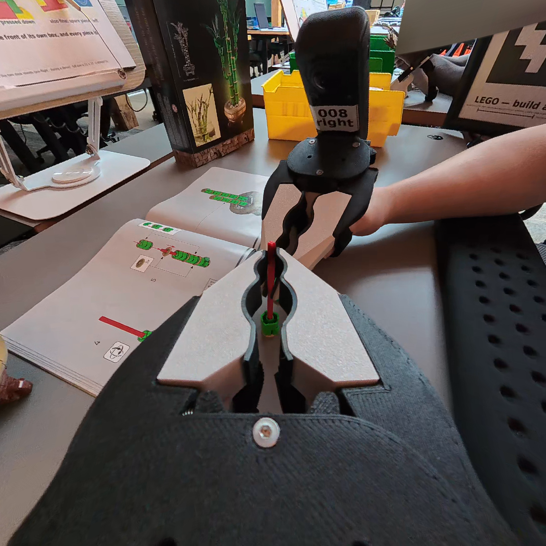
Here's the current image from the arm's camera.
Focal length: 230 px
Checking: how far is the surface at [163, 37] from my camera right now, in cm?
I'd estimate 31.7 centimeters.
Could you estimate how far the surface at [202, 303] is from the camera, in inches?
Maybe 3.6 inches.
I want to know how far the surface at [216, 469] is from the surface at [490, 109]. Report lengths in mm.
I get 780 millimeters.
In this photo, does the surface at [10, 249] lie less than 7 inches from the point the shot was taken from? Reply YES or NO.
NO
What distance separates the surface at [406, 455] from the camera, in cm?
That's 4.6 centimeters.
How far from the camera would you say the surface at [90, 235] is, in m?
I'd estimate 0.309 meters.
